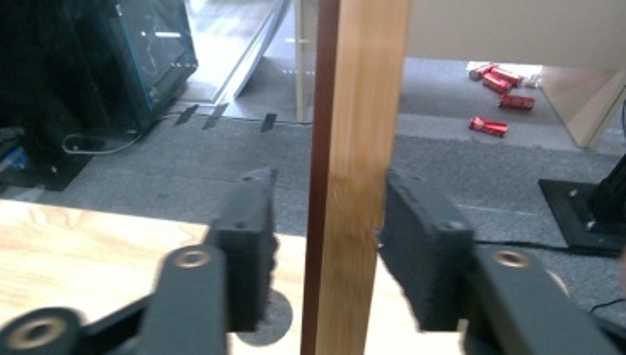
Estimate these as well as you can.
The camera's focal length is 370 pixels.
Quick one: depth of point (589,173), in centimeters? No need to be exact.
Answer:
about 142 cm
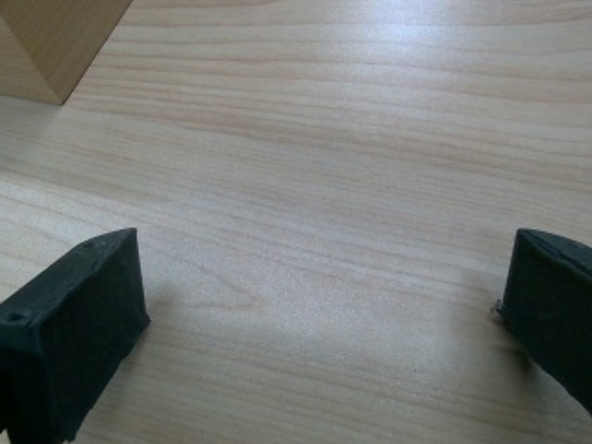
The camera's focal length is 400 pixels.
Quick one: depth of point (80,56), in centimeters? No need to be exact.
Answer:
about 13 cm
